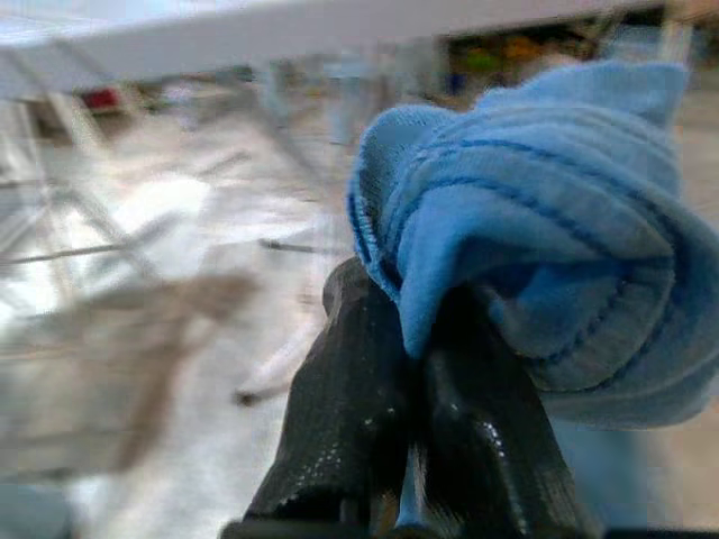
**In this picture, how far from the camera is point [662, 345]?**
73 mm

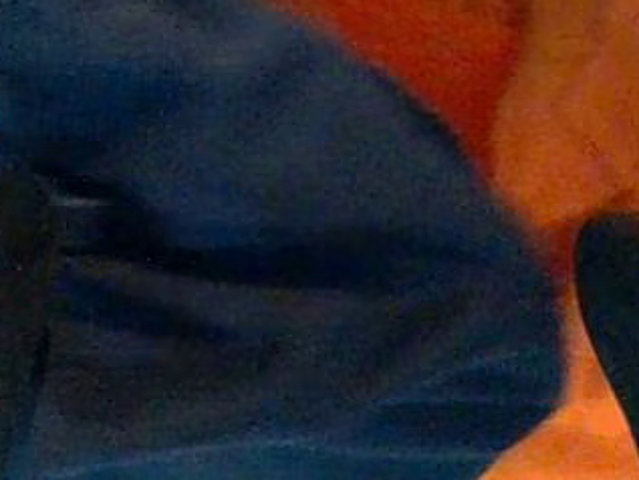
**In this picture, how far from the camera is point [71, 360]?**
106 mm

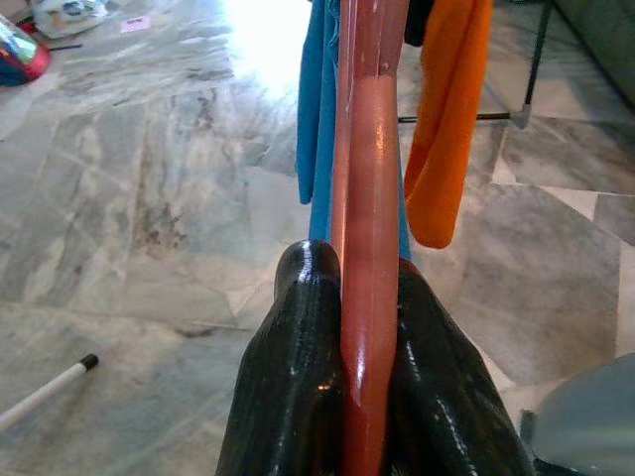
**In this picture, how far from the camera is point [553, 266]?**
899 mm

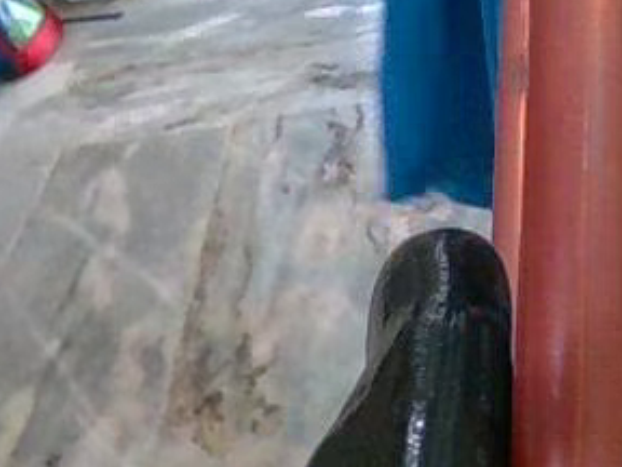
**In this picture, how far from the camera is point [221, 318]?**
1221 mm

